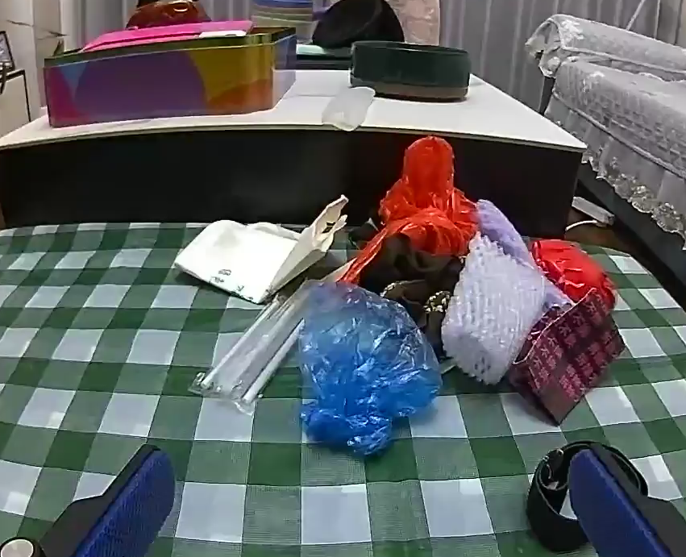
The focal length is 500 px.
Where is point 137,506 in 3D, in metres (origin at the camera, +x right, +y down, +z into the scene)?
(-0.041, 0.044, 0.085)

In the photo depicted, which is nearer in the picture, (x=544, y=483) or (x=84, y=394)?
(x=544, y=483)

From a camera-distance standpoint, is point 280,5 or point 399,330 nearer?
point 399,330

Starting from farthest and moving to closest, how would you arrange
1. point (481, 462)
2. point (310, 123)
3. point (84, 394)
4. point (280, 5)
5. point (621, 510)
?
1. point (280, 5)
2. point (310, 123)
3. point (84, 394)
4. point (481, 462)
5. point (621, 510)

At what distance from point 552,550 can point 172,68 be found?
18.43 inches

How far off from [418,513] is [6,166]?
0.494m

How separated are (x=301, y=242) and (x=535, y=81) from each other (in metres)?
2.216

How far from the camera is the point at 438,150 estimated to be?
1.151ft

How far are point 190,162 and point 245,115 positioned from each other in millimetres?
66

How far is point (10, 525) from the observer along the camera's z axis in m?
0.184

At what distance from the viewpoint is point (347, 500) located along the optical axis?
0.219 metres

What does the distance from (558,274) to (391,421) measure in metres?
0.184

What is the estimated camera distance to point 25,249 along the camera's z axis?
1.400 feet

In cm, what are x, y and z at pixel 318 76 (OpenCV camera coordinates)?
(-3.6, -28.3, 65.8)

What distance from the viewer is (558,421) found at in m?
0.260

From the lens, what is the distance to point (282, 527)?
20.5 cm

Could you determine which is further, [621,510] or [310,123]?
[310,123]

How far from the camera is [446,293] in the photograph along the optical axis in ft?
1.011

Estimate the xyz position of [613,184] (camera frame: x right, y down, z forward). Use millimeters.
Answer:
(743, -272, 1212)

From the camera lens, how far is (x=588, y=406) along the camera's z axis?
27.1cm

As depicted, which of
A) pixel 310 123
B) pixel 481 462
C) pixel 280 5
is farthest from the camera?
pixel 280 5

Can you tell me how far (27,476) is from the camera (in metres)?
0.212

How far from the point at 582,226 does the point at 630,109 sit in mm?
364
